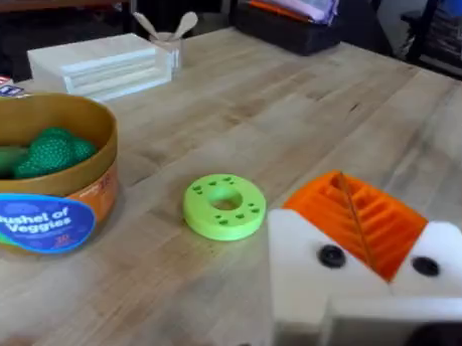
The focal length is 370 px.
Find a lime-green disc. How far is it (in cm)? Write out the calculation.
Location: (223, 205)
Endpoints: (183, 207), (265, 207)
Size in pixels = 265 − 183 = 82 px
Real size ≈ 8.5 cm
Distance = focal length × real size / size in pixels = 370 × 8.5 / 82 = 38.4 cm
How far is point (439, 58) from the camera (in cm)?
173.3
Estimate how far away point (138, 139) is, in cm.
49.6
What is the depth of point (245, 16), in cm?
90.4
